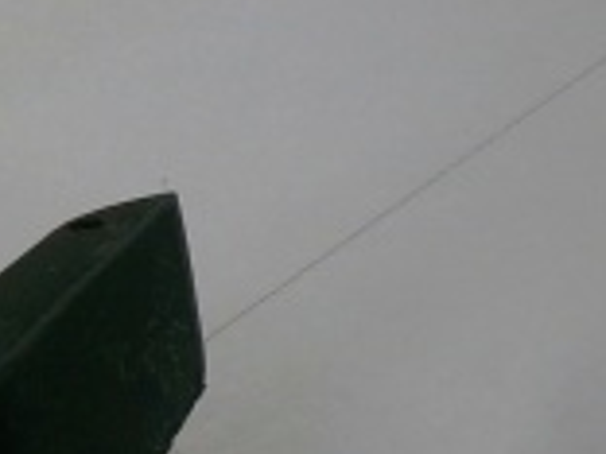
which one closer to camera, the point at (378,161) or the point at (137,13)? the point at (378,161)
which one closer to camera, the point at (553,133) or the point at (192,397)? the point at (192,397)
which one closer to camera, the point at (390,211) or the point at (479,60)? the point at (390,211)
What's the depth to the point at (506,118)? 9.4 inches
